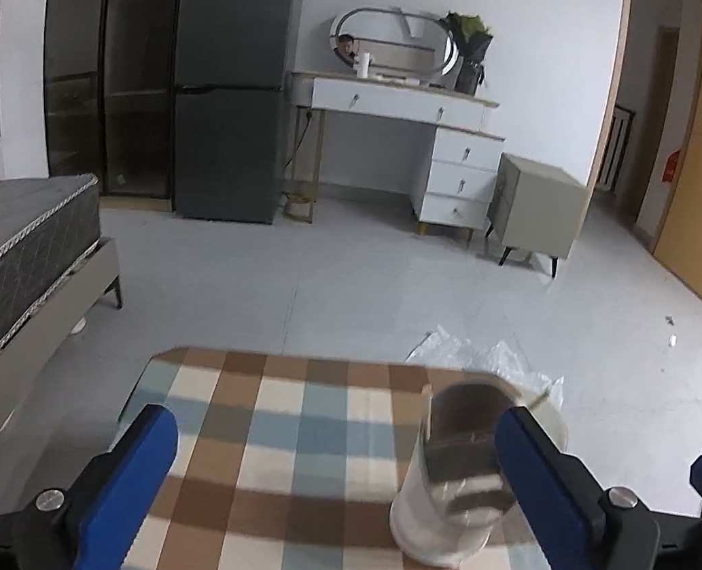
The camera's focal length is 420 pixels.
[request] Tell me whether the surface at (654,113) is closer to the camera than the surface at (223,250).
A) Yes
B) No
[reply] B) No
[request] Could you figure out which of the surface at (541,121) and the surface at (367,6) is farther away?
A) the surface at (367,6)
B) the surface at (541,121)
[reply] B) the surface at (541,121)
[request] Find which of the surface at (395,140) and the surface at (291,344) lies farther from the camera.
A) the surface at (395,140)
B) the surface at (291,344)
[reply] A) the surface at (395,140)
[request] What depth does the camera see the surface at (567,374) at?
A) 0.15 m
B) 0.62 m
C) 1.26 m
D) 0.31 m
[reply] C) 1.26 m
